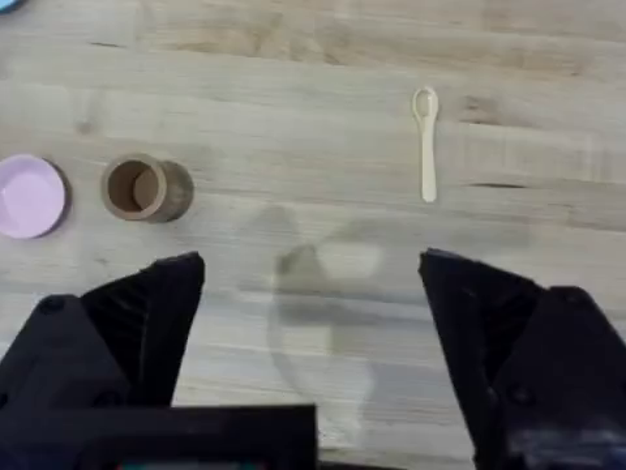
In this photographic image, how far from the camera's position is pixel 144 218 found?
40.5cm

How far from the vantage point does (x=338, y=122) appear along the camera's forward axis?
1.517 feet

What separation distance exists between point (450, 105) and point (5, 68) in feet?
1.431

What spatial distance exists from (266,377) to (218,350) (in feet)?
0.175

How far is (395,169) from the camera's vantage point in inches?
18.19

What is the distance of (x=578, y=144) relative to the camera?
0.463m

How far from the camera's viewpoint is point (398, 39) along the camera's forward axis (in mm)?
464

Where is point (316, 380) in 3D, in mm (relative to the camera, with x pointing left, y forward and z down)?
(-3, 459, 139)

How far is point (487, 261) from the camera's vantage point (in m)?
0.462

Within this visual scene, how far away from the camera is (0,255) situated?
1.505ft

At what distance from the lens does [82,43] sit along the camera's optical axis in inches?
18.20

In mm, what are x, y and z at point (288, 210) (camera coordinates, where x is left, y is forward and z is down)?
(23, 461, -23)

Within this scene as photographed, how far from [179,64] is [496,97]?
0.310 m

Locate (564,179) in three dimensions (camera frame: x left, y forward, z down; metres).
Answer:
(-0.243, 0.462, -0.054)

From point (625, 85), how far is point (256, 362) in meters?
0.448

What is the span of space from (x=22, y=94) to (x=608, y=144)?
1.878 ft

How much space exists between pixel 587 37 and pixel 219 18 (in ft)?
1.182

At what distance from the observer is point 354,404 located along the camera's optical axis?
45.8 cm
